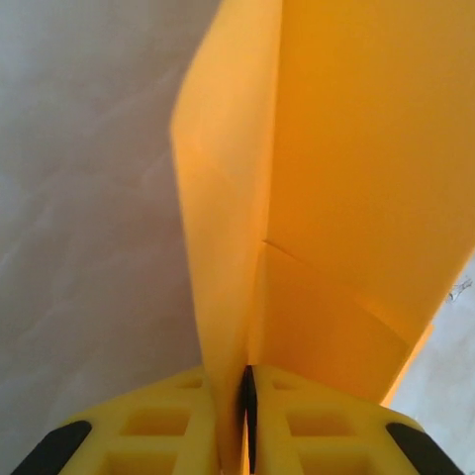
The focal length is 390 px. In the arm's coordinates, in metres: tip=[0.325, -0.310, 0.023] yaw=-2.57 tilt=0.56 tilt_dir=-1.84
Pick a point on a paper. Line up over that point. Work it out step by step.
Paper: at (372, 148)
Going straight down, the gripper lands at: (239, 382)
Offset right in the image: about 0.040 m
Offset up in the image: about 0.058 m
Image right, in the arm's axes = (cos(yaw), sin(yaw)) = (cos(-2.57), sin(-2.57)) = (-0.841, -0.541)
Image up, in the arm's axes = (-sin(yaw), cos(yaw)) = (0.541, -0.841)
Move = offset right * image right + offset up * image up = 0.040 * (-0.841, -0.541) + 0.058 * (0.541, -0.841) = (-0.002, -0.070) m
Goal = tip + move = (0.325, -0.310) + (-0.002, -0.070) = (0.323, -0.380) m
Distance to move = sqrt((-0.002)^2 + (-0.070)^2) = 0.070 m
Lined up before the move (within 0.02 m)? 0.070 >= 0.02, so no
